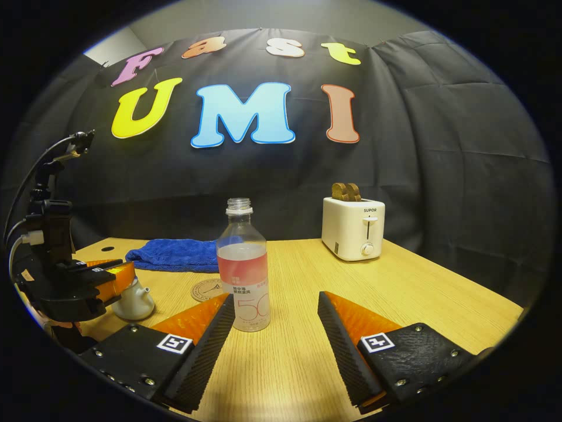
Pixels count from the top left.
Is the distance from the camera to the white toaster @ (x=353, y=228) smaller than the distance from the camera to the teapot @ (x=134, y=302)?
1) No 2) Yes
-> 1)
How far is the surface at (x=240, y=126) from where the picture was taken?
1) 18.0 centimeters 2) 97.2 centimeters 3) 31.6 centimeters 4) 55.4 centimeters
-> 4)
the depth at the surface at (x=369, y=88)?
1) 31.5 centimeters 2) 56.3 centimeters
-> 2)
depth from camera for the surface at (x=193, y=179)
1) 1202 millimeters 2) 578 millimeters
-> 2)
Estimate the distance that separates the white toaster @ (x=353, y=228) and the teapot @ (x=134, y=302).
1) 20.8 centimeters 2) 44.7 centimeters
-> 2)
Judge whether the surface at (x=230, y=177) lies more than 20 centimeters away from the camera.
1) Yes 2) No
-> 1)
